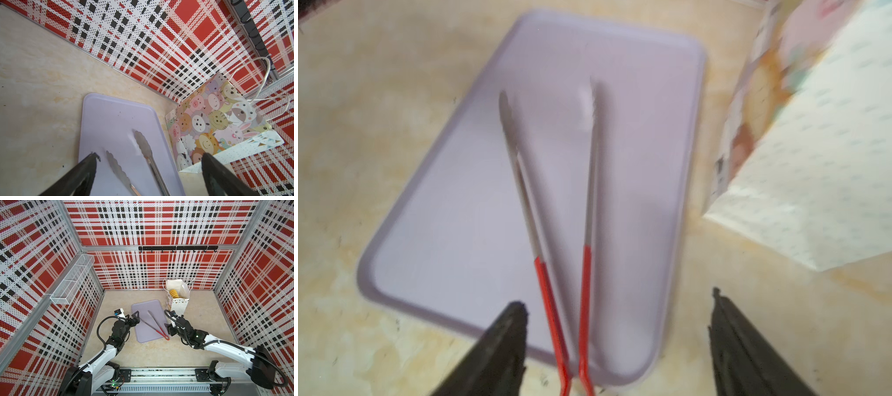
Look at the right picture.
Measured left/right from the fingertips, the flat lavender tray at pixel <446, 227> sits 16 cm left.
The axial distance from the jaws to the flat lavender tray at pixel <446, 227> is 16 cm.
